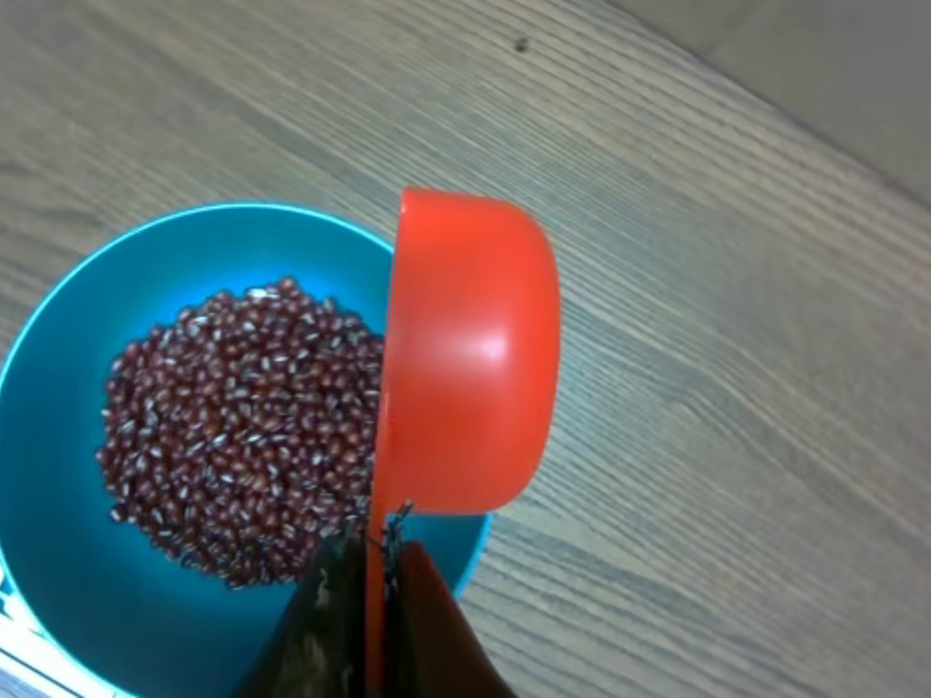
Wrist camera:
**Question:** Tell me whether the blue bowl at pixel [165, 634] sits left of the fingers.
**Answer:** yes

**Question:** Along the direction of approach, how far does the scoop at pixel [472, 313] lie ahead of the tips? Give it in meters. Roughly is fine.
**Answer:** 0.02 m

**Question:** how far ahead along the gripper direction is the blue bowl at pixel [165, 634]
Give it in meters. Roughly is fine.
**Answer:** 0.09 m

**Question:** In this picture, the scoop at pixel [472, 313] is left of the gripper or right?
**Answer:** right

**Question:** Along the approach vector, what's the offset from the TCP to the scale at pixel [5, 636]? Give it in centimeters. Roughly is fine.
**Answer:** 13 cm

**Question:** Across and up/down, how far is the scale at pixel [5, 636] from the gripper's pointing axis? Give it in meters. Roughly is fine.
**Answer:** 0.17 m to the left; 0.16 m down

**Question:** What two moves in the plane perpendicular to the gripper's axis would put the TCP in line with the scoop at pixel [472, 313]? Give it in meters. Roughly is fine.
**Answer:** 0.01 m to the right; 0.03 m up

